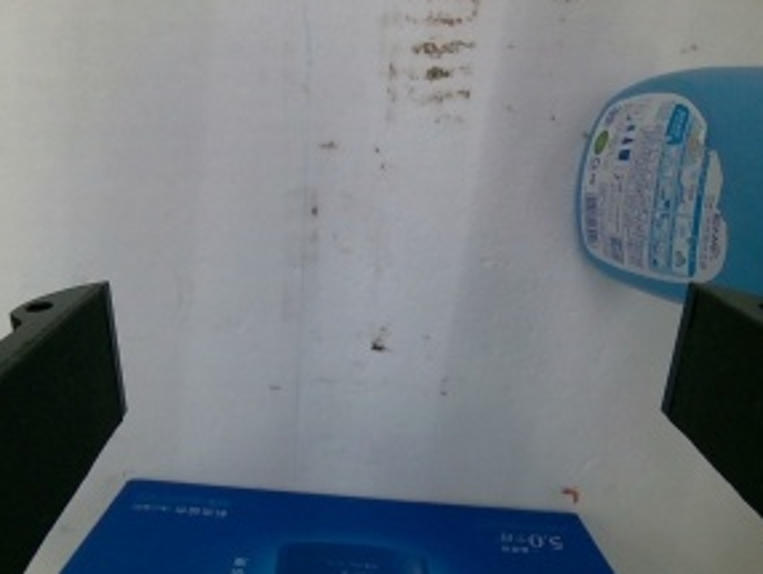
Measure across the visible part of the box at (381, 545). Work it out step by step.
True size ≈ 24.3 cm
Endpoints: (81, 545), (593, 545)
Apparent size = 593 - 81 = 512 px
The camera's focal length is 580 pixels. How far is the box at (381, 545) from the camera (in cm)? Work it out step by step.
Distance = focal length × true size / apparent size = 580 × 24.3 / 512 = 27.5 cm
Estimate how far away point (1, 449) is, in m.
0.067
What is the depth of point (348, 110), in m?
0.275
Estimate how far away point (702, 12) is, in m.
0.266
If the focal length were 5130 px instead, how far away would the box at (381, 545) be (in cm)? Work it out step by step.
Distance = focal length × true size / apparent size = 5130 × 24.3 / 512 = 243.5 cm
